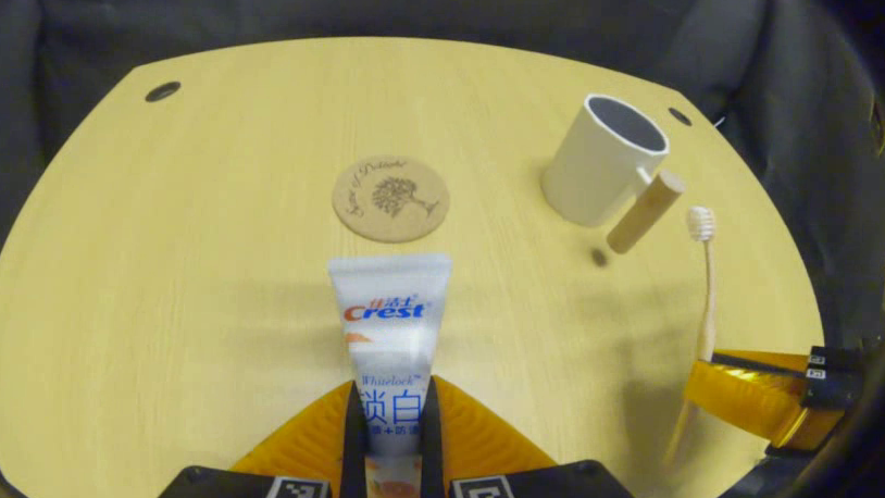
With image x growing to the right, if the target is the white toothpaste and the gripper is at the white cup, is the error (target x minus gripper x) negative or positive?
Negative
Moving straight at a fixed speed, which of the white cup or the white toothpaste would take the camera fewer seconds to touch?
The white toothpaste
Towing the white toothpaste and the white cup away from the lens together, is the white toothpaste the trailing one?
Yes
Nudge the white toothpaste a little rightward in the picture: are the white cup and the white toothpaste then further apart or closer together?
Closer together
